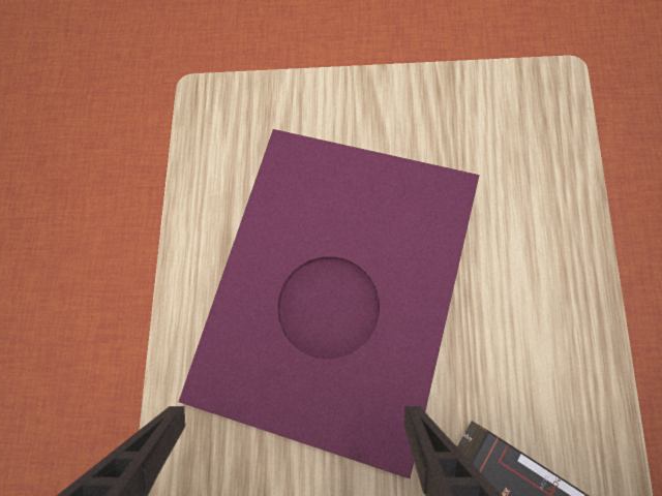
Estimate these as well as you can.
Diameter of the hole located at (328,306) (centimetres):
4.9
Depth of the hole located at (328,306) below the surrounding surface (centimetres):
0.6
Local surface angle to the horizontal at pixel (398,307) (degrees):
0
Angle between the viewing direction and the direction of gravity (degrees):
15
